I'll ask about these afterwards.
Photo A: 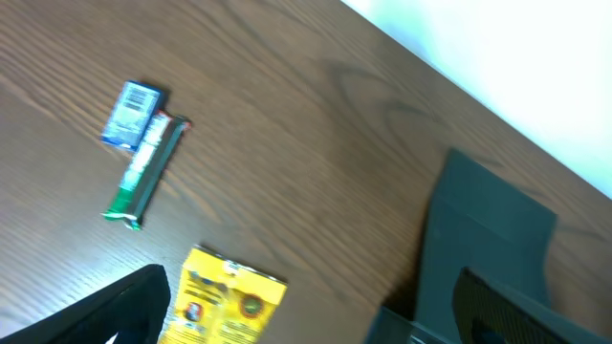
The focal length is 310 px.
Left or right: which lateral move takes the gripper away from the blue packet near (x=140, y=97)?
Right.

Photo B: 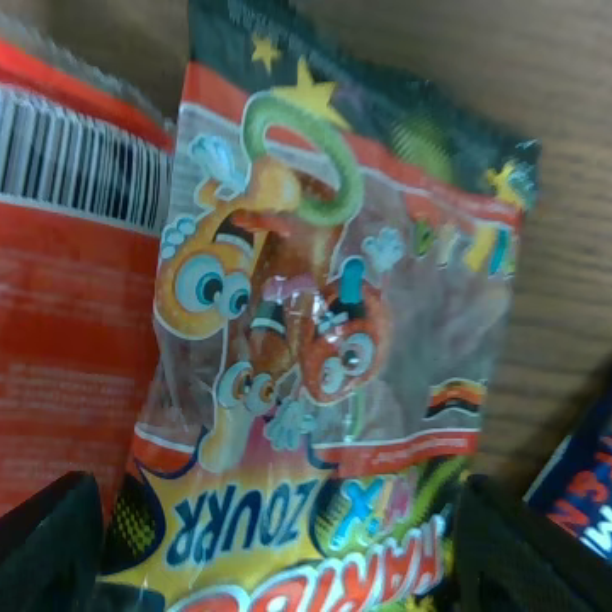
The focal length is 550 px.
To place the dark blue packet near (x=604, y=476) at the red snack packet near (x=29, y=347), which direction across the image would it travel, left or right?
Left.

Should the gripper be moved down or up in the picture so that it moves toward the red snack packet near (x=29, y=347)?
Up.

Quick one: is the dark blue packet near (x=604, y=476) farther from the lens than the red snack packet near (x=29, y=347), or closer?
Farther.

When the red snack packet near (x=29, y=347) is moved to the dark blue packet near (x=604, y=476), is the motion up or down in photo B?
Down.

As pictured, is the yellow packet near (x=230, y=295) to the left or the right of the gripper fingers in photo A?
Left.

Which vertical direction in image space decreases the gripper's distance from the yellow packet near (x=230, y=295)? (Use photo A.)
Down.

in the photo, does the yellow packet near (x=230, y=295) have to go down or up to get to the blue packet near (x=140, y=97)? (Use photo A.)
Up.

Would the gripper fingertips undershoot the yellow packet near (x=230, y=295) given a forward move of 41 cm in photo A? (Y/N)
N.

